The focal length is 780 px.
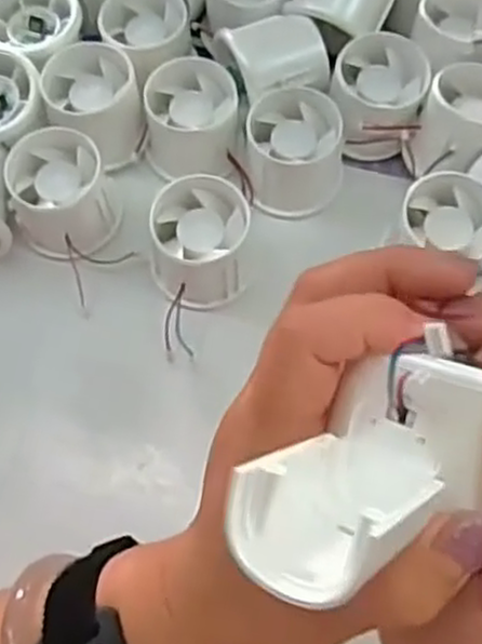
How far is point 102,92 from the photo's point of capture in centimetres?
42.9

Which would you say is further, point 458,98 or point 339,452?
point 458,98

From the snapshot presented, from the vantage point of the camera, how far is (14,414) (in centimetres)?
41.1

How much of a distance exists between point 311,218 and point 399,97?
82mm

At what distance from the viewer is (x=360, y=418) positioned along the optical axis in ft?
0.729

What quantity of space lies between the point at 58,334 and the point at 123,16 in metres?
0.193

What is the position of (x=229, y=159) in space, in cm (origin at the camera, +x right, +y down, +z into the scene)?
(-0.6, -9.3, 44.1)

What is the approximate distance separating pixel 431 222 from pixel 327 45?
0.120 metres

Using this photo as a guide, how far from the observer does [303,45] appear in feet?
1.395

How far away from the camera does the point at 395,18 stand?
455 millimetres

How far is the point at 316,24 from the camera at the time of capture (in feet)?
1.418

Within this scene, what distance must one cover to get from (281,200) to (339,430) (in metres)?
0.240

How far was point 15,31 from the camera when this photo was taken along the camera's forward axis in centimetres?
44.5

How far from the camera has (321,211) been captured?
0.443m

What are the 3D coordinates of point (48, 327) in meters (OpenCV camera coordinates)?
(-0.105, 0.003, 0.425)

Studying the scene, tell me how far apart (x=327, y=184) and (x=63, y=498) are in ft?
0.727

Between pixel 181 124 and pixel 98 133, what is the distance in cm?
4.5

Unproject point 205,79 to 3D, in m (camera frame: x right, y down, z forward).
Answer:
(-0.020, -0.137, 0.430)

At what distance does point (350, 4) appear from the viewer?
17.23 inches
